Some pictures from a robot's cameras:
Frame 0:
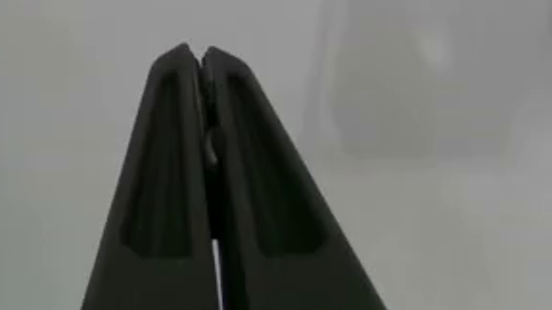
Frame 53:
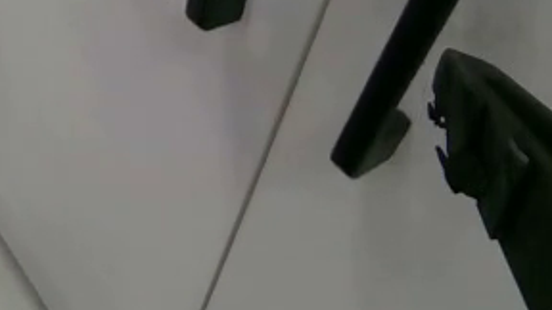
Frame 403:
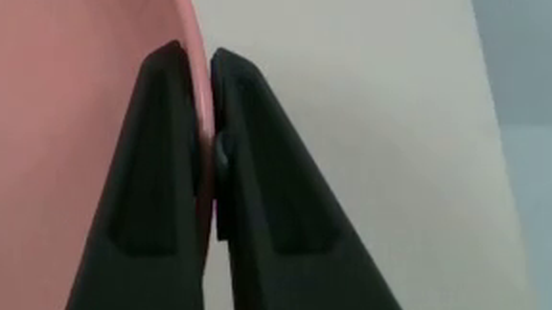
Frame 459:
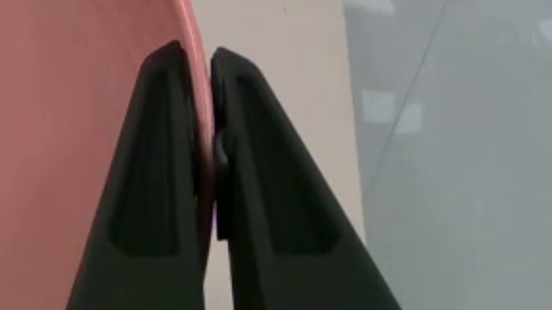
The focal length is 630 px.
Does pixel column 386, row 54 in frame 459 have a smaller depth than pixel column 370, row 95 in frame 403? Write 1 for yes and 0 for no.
0
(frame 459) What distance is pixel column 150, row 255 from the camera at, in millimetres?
78 mm
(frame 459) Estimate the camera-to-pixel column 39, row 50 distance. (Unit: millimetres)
146 mm
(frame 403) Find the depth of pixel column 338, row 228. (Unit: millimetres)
86 mm
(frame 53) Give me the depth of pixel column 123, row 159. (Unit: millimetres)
357 mm
